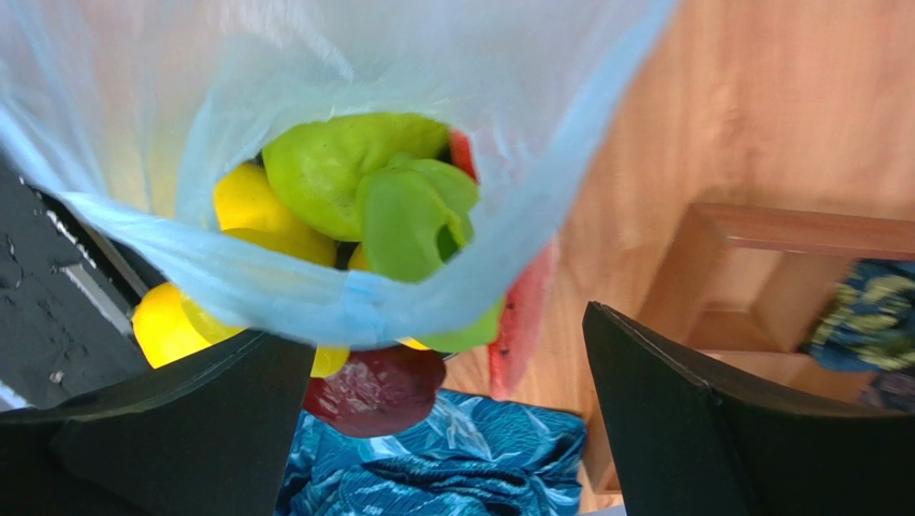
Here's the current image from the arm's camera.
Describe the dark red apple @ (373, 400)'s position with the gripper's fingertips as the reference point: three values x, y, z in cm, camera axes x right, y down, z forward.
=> (-4.4, 6.5, 11.4)
